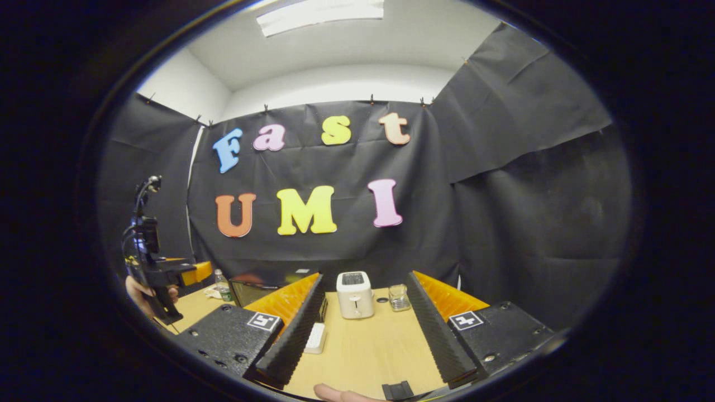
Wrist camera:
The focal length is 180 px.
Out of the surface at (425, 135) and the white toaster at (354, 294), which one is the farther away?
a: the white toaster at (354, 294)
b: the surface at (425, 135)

b

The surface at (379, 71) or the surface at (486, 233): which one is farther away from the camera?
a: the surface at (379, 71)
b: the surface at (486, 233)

a

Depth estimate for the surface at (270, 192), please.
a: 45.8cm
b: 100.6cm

b

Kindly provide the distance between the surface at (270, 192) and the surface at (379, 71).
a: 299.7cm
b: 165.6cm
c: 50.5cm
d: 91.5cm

b

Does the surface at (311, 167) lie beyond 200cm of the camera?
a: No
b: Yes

a

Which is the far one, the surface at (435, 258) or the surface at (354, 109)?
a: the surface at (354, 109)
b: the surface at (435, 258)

a

